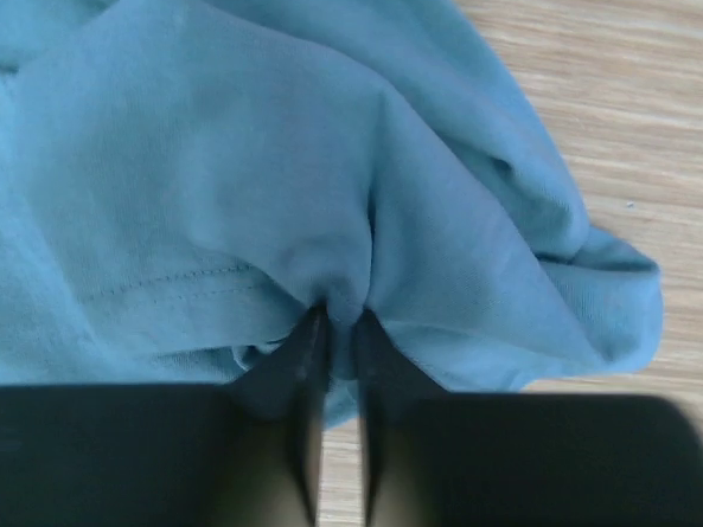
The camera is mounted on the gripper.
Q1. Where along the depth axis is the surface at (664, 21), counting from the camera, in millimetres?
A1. It's 135 mm away.

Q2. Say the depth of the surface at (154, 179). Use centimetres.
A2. I'd estimate 13.5 cm.

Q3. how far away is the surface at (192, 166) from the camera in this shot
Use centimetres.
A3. Estimated at 13.3 cm.

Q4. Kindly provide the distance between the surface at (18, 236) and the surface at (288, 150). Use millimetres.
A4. I get 90 mm.

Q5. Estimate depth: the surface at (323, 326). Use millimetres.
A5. Roughly 128 mm from the viewpoint.

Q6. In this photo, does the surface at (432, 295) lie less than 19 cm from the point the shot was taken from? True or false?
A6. true

